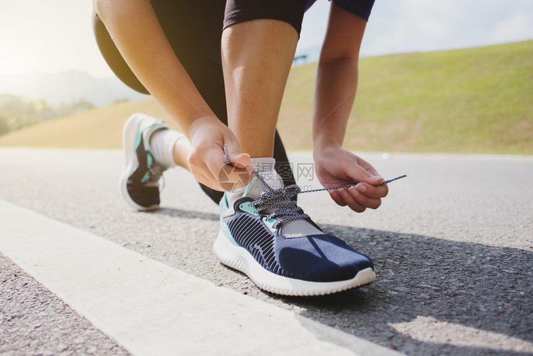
Operator: Give the depth of the shoe sole at pixel 276,280 relative to the camera. Reply in plain English.
Robot: 71.6 centimeters from the camera.
Operator: Compute the depth of the shoelace at pixel 286,198 in camera coordinates. Reply in plain English.
Robot: Estimated at 82.8 centimeters.
Operator: Estimate depth: the running shoe at pixel 286,244. Reply in plain English.
Robot: About 74.4 centimeters from the camera.
